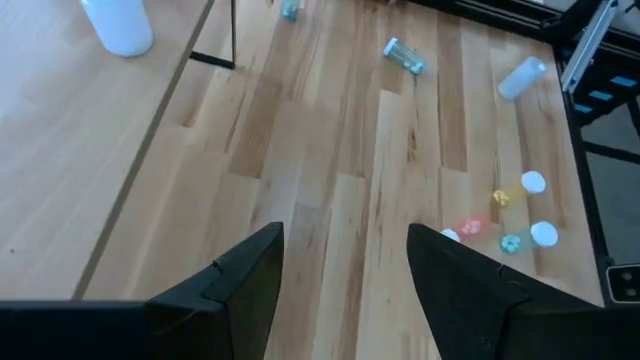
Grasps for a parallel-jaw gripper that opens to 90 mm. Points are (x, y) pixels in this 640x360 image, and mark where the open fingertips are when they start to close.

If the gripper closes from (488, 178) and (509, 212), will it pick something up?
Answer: No

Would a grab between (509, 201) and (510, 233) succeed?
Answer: No

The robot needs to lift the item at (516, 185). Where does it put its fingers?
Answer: [[509, 173], [528, 206]]

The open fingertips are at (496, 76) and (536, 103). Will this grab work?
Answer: No

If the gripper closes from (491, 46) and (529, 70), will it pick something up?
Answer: No

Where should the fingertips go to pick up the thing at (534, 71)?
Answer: [[503, 60], [539, 97]]

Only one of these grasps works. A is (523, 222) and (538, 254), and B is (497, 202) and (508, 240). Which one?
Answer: A

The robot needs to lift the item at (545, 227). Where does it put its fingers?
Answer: [[521, 219], [538, 258]]

